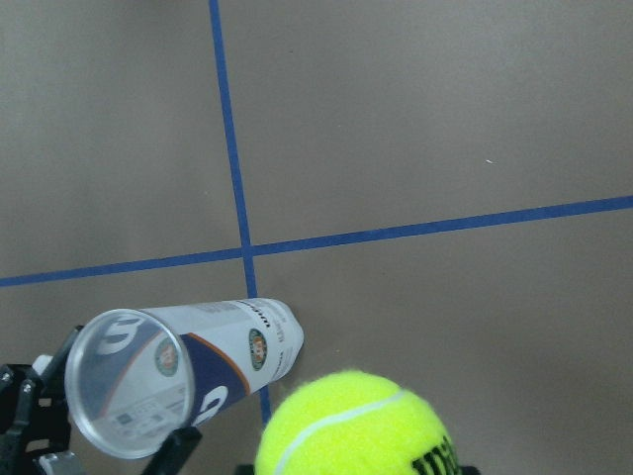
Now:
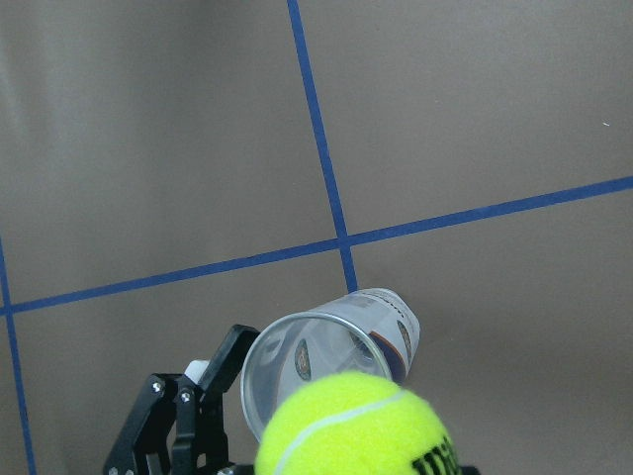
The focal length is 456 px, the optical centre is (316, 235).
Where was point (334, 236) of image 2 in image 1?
[239, 245]
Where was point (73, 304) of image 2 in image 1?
[1, 289]
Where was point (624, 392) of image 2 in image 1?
[485, 412]
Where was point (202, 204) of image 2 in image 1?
[122, 205]
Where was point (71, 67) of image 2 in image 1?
[11, 64]
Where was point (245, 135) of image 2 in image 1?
[165, 142]
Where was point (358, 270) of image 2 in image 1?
[258, 279]
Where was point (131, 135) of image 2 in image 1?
[61, 133]
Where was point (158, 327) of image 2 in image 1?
[76, 317]
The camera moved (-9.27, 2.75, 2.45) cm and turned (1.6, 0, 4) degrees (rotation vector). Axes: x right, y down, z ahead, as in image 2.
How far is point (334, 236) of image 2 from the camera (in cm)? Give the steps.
Match in image 1: (239, 245)
Lens distortion: small
With the camera's turn undone = (239, 245) rotated by (-1.6, 0, -4) degrees = (240, 263)
Parallax in x = 240 − 334 = -94 px
Pixels from centre = 240 − 316 = -76 px
Depth = (focal length × move right − pixels from centre × move ahead) ÷ parallax = (456 × (-9.27) − (-76) × 2.45) ÷ (-94) = (-4227.12 − (-186.2)) ÷ (-94) = -4040.92 ÷ (-94) = 43.0 cm
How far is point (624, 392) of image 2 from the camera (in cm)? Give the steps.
Match in image 1: (485, 412)
Lens distortion: small
With the camera's turn undone = (485, 412) rotated by (-1.6, 0, -4) degrees = (499, 414)
Parallax in x = 499 − 624 = -125 px
Pixels from centre = 499 − 316 = 183 px
Depth = (focal length × move right − pixels from centre × move ahead) ÷ parallax = (456 × (-9.27) − 183 × 2.45) ÷ (-125) = (-4227.12 − 448.35) ÷ (-125) = -4675.47 ÷ (-125) = 37.4 cm
